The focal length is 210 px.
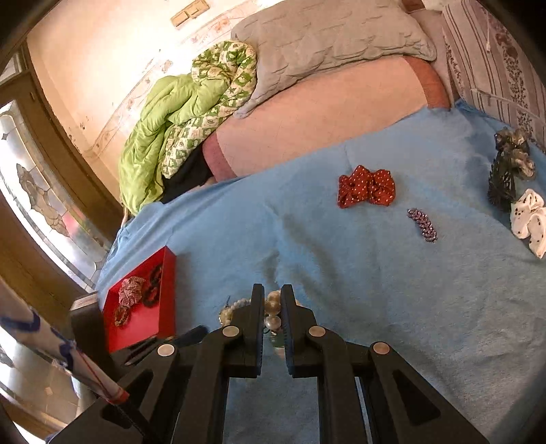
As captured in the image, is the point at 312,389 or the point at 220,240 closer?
the point at 312,389

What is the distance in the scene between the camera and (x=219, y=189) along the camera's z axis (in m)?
0.620

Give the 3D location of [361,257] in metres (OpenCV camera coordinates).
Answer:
(0.109, 0.026, 0.229)

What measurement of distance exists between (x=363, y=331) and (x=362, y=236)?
0.124 meters

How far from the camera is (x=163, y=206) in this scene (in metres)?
0.718

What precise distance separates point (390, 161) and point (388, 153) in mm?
36

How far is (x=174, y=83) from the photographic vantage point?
22.21 inches

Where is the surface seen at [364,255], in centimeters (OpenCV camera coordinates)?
(11.3, 2.3, 22.9)

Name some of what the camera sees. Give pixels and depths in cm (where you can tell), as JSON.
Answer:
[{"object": "white dotted bow", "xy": [528, 218]}, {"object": "red dotted bow", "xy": [367, 186], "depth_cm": 26.5}, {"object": "purple hair clip", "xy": [422, 225], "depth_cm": 20.4}, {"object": "green quilt", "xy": [170, 113], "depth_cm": 59.2}]

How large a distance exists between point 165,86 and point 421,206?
89.4 centimetres

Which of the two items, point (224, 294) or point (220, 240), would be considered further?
point (220, 240)

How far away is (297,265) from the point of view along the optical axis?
271mm

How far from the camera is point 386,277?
196mm

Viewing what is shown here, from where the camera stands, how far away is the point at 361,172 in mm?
285

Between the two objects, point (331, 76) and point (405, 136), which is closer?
point (405, 136)

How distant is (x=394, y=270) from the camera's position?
195 mm

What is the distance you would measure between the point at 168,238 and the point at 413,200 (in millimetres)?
579

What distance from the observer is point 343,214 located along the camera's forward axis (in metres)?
0.295
